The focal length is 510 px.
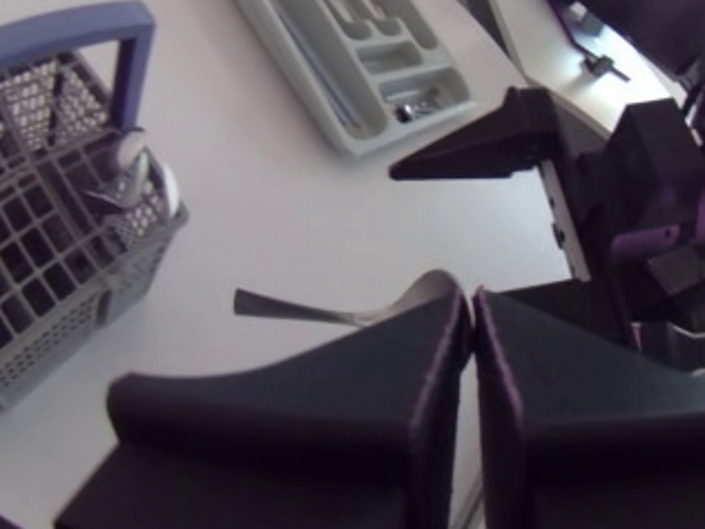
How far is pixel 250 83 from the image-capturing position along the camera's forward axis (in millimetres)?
505

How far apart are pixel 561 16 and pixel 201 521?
4.887 ft

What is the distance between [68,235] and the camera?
23.3 centimetres

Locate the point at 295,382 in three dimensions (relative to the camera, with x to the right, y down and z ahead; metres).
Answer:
(-0.007, 0.013, 0.056)

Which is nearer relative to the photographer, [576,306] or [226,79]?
[576,306]

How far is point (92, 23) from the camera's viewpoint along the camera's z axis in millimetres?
175

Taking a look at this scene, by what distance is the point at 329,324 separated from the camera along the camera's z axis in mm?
438

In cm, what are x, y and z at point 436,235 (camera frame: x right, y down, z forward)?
(9.3, -3.2, 55.9)

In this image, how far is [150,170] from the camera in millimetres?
272

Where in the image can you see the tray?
[342,23]

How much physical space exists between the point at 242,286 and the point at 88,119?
0.189m

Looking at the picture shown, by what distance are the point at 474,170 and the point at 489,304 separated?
0.192 m

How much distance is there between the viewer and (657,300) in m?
2.082

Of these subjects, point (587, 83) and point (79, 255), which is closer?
point (79, 255)

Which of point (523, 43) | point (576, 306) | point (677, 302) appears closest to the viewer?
point (576, 306)

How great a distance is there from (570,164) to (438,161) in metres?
0.070

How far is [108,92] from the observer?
0.271 meters

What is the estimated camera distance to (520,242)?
0.641 m
